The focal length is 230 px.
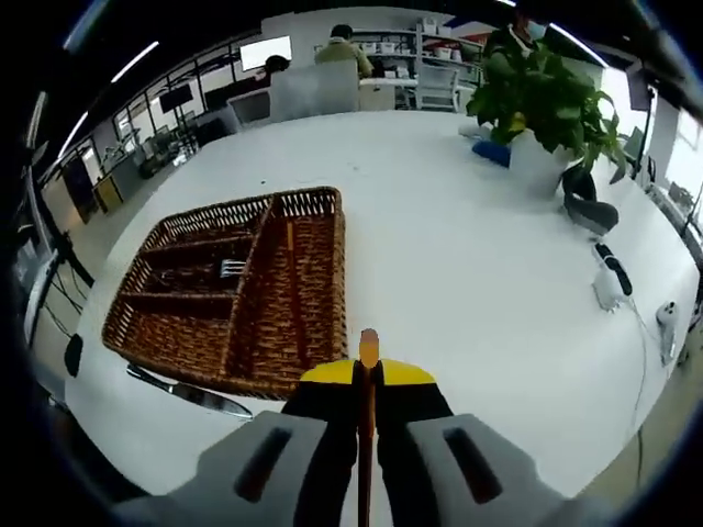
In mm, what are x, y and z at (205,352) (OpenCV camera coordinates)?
(-173, 106, 191)

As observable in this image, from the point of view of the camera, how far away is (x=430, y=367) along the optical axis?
18.8cm

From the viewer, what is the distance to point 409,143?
54.7 centimetres

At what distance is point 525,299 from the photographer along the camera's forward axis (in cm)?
22.6

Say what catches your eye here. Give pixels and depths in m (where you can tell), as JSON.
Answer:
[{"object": "thin copper-coloured utensil", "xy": [368, 347], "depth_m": 0.112}, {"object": "basket", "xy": [311, 199], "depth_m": 0.312}, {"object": "fork", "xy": [231, 267], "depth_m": 0.259}, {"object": "cable", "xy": [610, 280]}, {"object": "knife", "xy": [187, 393]}, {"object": "potted plant", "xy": [538, 99]}]

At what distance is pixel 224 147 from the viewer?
70.4 centimetres

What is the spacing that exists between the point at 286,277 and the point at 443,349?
7.44 inches

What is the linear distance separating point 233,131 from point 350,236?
453.2 centimetres

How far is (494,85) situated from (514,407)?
51.4 cm

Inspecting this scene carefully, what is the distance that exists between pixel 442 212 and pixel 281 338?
0.282 meters

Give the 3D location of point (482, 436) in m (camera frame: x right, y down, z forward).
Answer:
(0.033, 0.051, 0.044)

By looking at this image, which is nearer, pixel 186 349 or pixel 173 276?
pixel 186 349

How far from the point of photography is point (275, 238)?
11.44 inches

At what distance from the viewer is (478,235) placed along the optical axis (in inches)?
11.89

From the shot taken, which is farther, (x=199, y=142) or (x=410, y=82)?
(x=199, y=142)

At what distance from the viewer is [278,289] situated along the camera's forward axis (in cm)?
24.8

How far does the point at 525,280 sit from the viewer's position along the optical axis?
0.799 feet

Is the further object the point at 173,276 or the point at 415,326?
the point at 173,276
